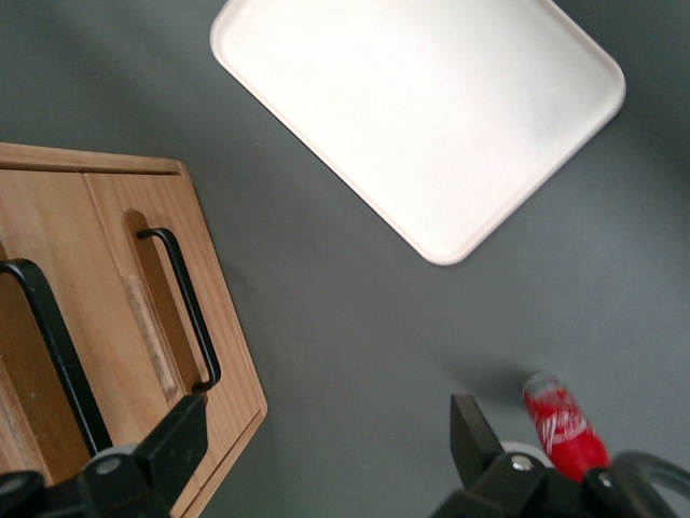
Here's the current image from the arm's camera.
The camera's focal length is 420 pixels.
Of the spot at (303,185) and the spot at (81,404), which sits deeper in the scene? spot at (303,185)
How far away from the viewer does the spot at (217,230) sit (inches)? Roughly is fine. Leave out the unit. 21
i need the depth for the spot at (74,53)
In inches, please. Roughly is fine. Leave out the unit. 20
Depth estimate for the spot at (513,487), please. In inches, please. Roughly is fine. Leave out the unit. 3
Straight-line distance, the spot at (513,487) to the spot at (74,53) (inches)? Roughly is fine. Leave out the unit. 25
Q: distance between the spot at (217,230) and the spot at (303,185) (inches)? Roughly is fine. Leave out the unit. 5
